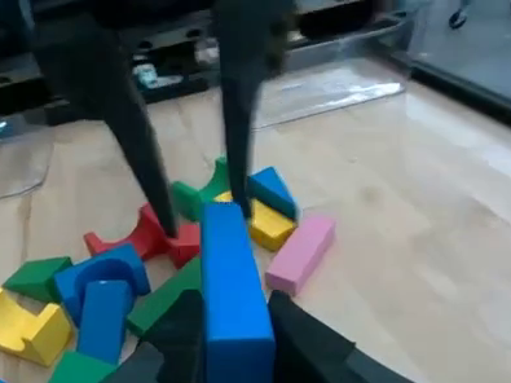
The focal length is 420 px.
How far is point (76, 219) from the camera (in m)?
0.397
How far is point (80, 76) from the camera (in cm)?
14.7
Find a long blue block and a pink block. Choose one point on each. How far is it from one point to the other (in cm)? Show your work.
Long blue block: pixel (109, 303), depth ≈ 28.4 cm
Pink block: pixel (298, 258), depth ≈ 30.2 cm
Difference in the image plane ≈ 13.5 cm
Depth difference = 30.2 − 28.4 = 1.8 cm
Straight-line distance = √(difference in the image plane² + depth difference²) = √(13.5² + 1.8²) = 13.6 cm
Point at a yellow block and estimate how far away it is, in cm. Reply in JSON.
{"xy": [27, 335], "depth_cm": 25.7}
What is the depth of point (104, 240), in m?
0.367
